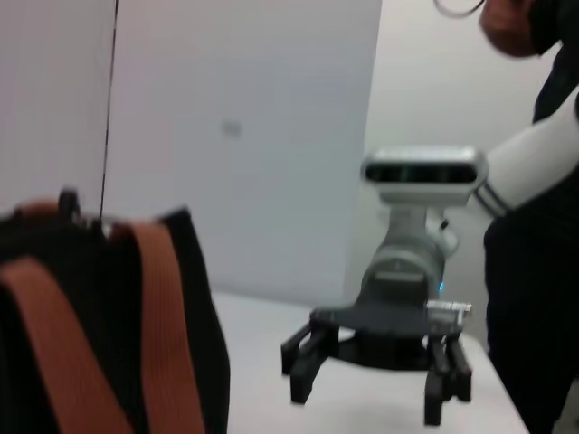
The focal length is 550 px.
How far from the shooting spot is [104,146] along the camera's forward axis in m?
0.883

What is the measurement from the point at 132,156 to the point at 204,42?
0.694 feet

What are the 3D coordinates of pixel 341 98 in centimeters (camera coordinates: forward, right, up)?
(84.1, 8.8, 18.5)

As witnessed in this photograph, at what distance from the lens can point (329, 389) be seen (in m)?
0.584

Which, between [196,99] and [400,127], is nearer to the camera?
[196,99]

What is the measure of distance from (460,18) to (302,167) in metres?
1.127

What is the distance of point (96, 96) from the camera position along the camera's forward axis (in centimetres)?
83.6

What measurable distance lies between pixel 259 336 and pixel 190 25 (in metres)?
0.470

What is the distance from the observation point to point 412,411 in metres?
0.555

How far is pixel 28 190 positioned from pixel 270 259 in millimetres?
369

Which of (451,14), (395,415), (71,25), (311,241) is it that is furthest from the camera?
(451,14)

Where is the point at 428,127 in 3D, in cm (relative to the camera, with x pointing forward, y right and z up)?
(178.0, 46.6, 29.8)

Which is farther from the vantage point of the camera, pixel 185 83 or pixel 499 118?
pixel 499 118

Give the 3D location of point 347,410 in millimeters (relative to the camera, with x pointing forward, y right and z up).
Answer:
(541, 63, -186)

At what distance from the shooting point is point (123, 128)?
871 mm

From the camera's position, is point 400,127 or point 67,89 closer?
point 67,89

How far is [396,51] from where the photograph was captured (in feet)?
5.701

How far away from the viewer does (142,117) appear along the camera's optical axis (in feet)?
2.837

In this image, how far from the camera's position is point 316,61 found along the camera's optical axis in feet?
2.731

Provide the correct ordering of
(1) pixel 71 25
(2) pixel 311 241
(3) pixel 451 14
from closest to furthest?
(1) pixel 71 25 < (2) pixel 311 241 < (3) pixel 451 14

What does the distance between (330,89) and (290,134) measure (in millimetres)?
90

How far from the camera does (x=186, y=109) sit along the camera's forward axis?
85.7cm

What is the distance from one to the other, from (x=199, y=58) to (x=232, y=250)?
1.000ft
